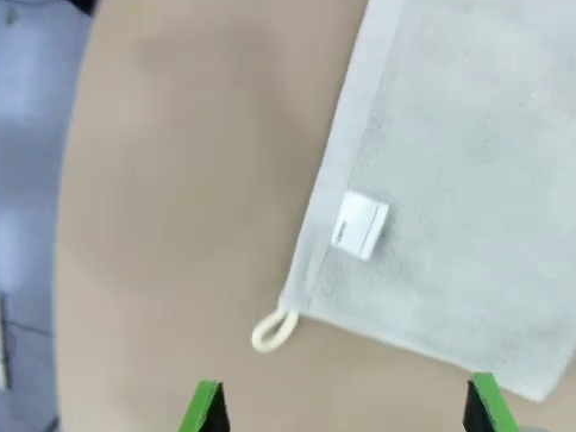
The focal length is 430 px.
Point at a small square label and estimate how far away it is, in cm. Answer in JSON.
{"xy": [360, 226], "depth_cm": 23.5}
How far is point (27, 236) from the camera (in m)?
1.270
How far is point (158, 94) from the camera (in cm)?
22.8
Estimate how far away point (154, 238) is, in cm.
25.4
